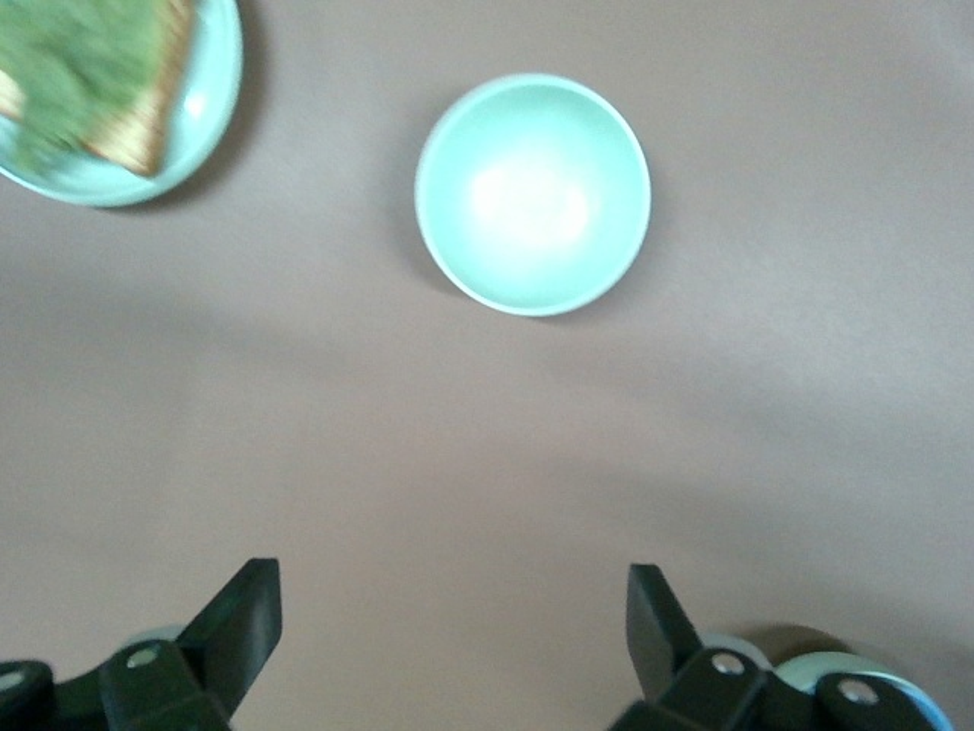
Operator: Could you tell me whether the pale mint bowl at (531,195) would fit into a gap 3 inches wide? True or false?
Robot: false
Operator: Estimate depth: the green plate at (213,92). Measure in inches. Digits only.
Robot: 14.8
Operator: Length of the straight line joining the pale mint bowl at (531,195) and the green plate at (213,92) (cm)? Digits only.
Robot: 21.5
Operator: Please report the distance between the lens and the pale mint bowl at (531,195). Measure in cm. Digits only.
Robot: 38.3
